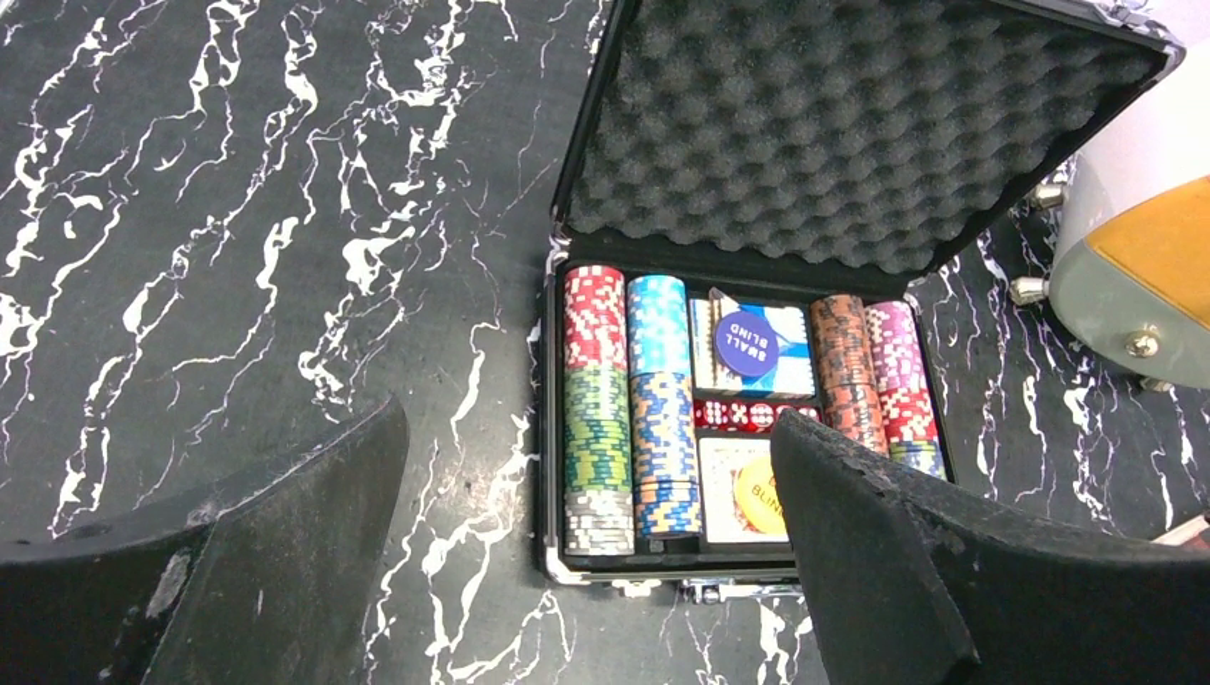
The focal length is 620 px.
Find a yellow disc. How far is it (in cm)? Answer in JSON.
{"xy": [758, 500], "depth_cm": 38.4}
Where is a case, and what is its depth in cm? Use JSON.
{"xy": [812, 136], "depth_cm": 35.5}
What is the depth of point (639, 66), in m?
0.31
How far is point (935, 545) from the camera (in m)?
0.08
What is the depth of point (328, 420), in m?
0.37
